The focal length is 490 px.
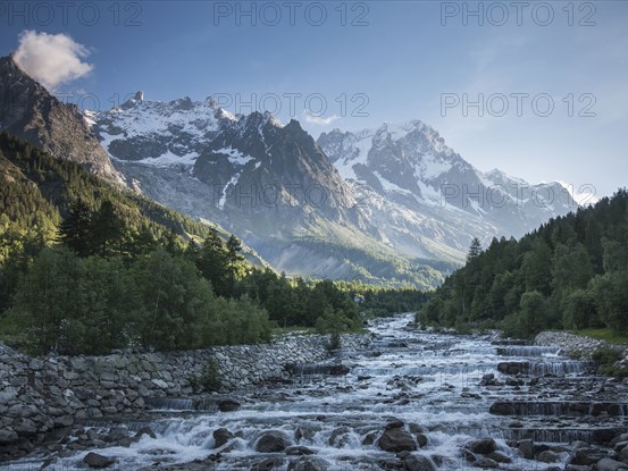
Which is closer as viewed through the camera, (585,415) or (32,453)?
(32,453)

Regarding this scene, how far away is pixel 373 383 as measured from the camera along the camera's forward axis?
44.7m

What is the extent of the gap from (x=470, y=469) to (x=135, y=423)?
1884 centimetres

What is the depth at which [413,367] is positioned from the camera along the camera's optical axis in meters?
50.9

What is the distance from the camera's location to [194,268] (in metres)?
46.7

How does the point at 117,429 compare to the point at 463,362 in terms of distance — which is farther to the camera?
the point at 463,362

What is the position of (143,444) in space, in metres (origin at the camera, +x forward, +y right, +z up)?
(25.70, -8.82, -10.84)

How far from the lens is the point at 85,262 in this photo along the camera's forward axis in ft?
130

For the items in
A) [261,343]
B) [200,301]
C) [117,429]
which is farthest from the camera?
[261,343]

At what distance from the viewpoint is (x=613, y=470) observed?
60.9 ft

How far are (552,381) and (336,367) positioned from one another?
68.7ft

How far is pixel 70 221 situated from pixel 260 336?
98.9 ft

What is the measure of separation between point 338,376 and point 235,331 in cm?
1181

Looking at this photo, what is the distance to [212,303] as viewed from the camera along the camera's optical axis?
49.4 metres

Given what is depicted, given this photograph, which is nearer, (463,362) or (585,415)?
(585,415)

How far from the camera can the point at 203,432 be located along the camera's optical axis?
26.8 meters

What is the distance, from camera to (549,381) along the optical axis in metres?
40.4

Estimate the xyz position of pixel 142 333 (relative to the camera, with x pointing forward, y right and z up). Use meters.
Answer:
(41.07, -14.19, -8.10)

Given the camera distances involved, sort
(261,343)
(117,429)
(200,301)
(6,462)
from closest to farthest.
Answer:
(6,462)
(117,429)
(200,301)
(261,343)

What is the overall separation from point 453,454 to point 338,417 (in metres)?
8.92

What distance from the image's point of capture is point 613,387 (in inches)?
1389

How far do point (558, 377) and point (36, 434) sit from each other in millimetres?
39580

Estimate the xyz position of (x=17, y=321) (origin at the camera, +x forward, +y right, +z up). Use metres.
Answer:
(34.11, -20.27, -5.91)
